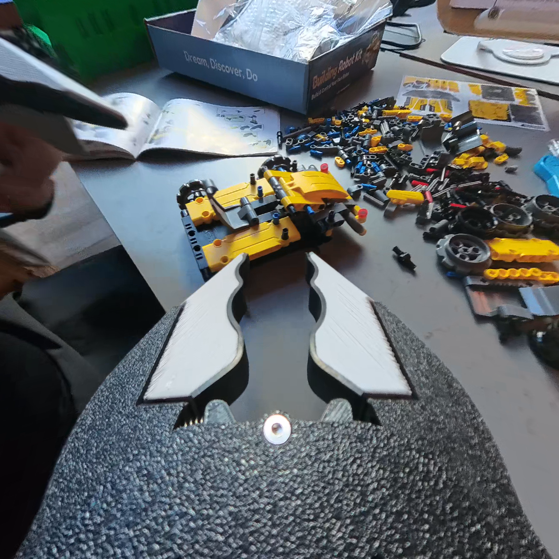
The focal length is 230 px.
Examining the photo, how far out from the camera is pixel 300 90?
1.006ft

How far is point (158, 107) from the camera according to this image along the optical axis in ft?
1.17

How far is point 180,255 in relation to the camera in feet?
0.71

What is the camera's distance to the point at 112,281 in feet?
1.03

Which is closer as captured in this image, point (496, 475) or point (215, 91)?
point (496, 475)

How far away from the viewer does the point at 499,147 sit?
0.27 m

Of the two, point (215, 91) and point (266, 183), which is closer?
point (266, 183)

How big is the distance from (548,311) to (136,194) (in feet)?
1.25

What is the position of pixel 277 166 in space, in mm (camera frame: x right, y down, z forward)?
(-2, -109, 226)

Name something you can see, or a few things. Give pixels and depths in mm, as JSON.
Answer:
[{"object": "grey table", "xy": [428, 309], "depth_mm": 179}]

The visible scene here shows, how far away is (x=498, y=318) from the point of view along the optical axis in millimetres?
169

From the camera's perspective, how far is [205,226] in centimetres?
19.3

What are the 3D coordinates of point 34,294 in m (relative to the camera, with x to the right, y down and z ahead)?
(-0.301, 0.018, 0.289)

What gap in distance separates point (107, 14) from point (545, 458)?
752mm

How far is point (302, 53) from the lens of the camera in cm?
35.3

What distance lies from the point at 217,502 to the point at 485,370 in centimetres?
18.8

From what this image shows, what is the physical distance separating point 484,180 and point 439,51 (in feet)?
1.34

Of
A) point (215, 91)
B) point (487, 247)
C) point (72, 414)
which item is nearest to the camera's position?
point (487, 247)
